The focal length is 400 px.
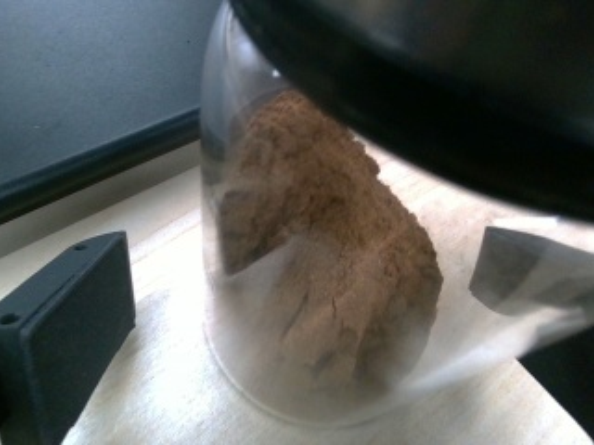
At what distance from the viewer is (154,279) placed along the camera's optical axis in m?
0.127

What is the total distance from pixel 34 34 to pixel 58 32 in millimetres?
11

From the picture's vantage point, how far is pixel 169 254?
0.450 feet

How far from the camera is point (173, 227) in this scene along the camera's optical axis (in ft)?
0.475

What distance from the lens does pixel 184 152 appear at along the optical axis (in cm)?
16.2

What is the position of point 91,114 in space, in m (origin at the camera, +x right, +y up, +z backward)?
(-0.088, 0.046, -0.165)

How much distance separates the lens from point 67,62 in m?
0.180

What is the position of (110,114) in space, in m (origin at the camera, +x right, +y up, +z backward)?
(-0.080, 0.047, -0.166)

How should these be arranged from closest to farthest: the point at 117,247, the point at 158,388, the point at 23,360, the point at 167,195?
the point at 23,360
the point at 117,247
the point at 158,388
the point at 167,195

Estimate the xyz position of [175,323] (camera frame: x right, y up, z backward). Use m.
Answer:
(-0.036, -0.030, -0.115)

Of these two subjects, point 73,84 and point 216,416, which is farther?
point 73,84

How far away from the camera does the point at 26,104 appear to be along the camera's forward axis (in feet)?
0.532

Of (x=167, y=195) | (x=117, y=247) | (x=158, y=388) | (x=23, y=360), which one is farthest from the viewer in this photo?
(x=167, y=195)

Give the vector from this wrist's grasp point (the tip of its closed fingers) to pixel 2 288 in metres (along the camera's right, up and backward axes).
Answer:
(-0.094, -0.014, -0.005)

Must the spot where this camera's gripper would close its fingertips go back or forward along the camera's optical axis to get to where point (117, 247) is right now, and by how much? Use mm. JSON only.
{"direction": "back", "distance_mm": 28}

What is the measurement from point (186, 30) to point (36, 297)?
18.6 cm

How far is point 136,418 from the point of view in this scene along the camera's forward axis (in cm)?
10.6

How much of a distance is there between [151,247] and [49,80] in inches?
3.95

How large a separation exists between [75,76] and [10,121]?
0.036 meters

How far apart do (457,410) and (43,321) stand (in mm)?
97

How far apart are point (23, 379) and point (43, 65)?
0.170m

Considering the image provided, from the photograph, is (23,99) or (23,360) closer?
(23,360)

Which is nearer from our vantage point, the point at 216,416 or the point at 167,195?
the point at 216,416

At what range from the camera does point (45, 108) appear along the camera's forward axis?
16.2 cm

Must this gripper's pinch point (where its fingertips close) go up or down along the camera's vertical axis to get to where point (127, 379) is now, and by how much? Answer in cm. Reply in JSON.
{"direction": "down", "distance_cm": 3.5}

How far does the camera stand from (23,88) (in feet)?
0.548

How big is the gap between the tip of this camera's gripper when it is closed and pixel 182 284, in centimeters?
4.5
